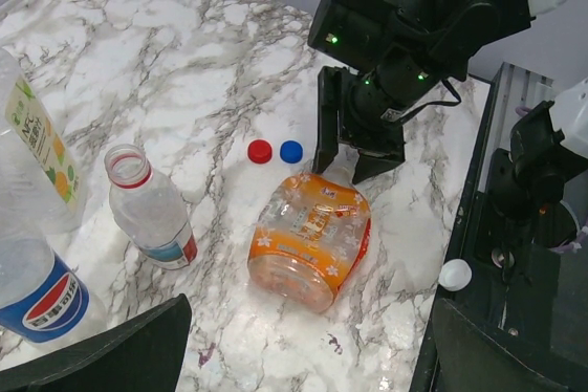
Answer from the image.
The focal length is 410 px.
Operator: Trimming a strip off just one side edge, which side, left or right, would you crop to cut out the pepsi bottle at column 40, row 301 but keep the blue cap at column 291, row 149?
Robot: Left.
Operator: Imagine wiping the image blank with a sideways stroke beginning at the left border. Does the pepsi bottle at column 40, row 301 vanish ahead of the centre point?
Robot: Yes.
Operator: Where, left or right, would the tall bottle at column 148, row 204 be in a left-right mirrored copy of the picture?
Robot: Right.
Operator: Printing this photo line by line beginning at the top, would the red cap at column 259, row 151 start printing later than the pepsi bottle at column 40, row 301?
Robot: No.
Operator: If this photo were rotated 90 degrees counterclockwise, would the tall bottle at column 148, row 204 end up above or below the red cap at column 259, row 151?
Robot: Below.
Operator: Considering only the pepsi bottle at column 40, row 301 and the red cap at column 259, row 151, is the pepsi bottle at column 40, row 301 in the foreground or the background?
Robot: The foreground.
